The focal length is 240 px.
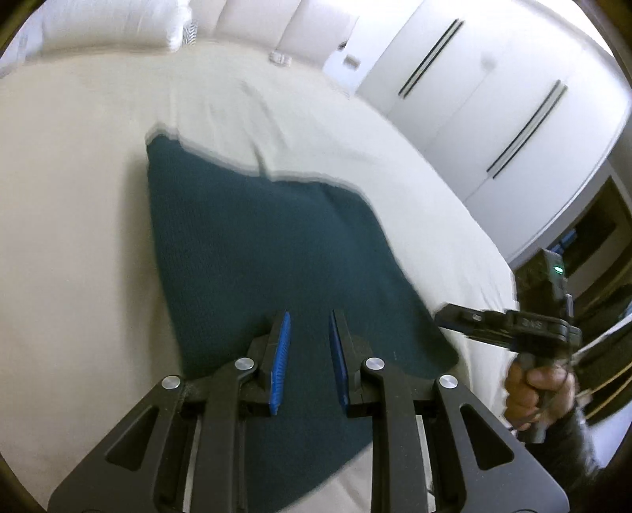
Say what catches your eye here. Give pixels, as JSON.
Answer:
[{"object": "dark teal knit garment", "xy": [253, 253]}, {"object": "cream bed", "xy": [79, 197]}]

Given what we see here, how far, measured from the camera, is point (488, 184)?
166.4cm

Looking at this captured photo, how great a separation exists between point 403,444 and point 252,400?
4.5 centimetres

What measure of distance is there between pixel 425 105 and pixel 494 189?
3.701ft

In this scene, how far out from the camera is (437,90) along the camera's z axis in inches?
71.76

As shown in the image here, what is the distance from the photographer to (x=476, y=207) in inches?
70.49

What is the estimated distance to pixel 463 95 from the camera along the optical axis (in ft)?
5.341

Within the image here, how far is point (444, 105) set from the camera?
1.814 metres

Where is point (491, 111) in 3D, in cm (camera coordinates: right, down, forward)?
(161.8, -128.9, 145.4)

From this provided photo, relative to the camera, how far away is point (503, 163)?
1.505 meters

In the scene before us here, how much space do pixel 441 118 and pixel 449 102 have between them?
7.88 inches

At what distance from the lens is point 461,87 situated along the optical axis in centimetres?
160.5

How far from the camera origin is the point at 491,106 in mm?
1433

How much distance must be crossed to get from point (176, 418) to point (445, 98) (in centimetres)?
272.9

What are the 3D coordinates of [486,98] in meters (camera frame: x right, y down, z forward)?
(1.598, -1.433, 1.449)
